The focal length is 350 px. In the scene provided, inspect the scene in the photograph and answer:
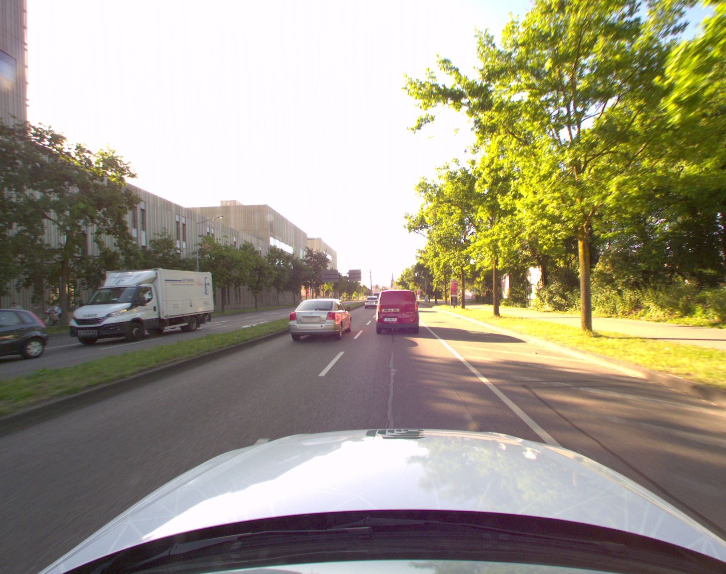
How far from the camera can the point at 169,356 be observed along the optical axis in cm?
790

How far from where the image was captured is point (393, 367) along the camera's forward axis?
7.31 metres

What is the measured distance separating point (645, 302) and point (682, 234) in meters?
3.67

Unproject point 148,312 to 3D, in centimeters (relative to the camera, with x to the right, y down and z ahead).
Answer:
(-854, 102, 1493)

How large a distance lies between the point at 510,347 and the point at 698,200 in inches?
520

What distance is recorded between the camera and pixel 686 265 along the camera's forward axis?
16076 millimetres

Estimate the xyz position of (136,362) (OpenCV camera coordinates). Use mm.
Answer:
(-4249, 1423, 7027)

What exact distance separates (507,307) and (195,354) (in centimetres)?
2807

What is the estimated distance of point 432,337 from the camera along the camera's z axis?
41.5 feet

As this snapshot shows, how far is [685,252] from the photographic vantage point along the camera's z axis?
16081 mm

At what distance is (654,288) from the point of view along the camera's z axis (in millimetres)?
16530

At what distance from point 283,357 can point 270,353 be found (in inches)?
42.3

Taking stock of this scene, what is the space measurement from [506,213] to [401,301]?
7.36 metres

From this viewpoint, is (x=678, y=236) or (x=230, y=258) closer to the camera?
(x=678, y=236)

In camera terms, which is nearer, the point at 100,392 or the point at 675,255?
the point at 100,392

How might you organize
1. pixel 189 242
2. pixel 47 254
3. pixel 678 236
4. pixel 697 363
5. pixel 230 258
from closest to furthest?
1. pixel 697 363
2. pixel 678 236
3. pixel 47 254
4. pixel 230 258
5. pixel 189 242

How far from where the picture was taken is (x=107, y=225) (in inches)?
948

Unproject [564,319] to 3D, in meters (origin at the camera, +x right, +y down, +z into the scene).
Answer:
(9.93, 1.59, 16.54)

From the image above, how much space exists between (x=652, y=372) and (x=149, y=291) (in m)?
17.1

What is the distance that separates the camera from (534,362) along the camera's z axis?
7.63m

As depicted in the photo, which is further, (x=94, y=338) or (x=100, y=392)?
(x=94, y=338)

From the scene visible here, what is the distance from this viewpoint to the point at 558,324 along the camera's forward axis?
1456 cm

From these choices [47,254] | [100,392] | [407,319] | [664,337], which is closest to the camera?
[100,392]
